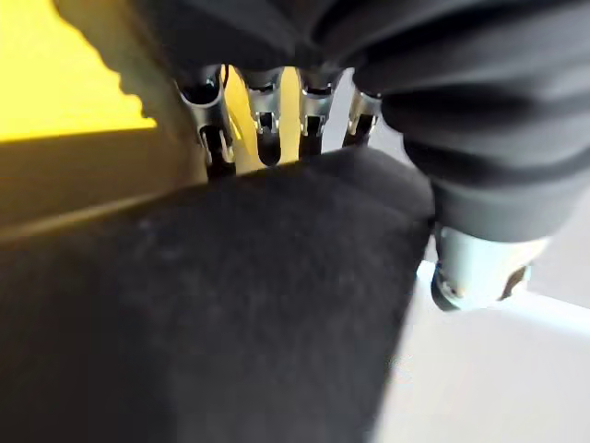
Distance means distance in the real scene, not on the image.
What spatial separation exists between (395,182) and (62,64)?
0.117 metres

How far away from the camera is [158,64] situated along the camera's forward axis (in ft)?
0.358

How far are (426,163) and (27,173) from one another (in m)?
0.112

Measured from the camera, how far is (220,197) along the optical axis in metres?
0.073

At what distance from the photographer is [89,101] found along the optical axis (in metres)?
0.095

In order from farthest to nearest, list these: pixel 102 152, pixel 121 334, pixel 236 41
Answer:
pixel 102 152 > pixel 236 41 > pixel 121 334

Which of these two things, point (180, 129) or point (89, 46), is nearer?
point (89, 46)

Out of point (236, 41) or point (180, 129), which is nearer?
point (236, 41)

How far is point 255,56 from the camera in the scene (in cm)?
7.3

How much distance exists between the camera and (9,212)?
3.07 inches

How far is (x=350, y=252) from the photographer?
77mm

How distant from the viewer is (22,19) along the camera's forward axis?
0.075 meters

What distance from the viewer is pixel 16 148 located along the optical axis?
8.0 cm

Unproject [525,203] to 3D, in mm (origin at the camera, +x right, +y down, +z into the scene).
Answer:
(43, -5, 53)

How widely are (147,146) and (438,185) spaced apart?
4.30 inches

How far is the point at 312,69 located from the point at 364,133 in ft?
0.185

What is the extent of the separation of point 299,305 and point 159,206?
0.041m

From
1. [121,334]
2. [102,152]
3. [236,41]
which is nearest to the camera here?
[121,334]

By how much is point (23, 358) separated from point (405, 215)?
0.095m

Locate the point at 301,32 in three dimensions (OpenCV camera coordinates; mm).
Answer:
(0, -43, 61)

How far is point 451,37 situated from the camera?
0.043 meters

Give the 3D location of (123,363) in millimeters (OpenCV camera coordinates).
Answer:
(-28, 21, 43)

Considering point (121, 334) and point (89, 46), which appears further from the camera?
point (89, 46)
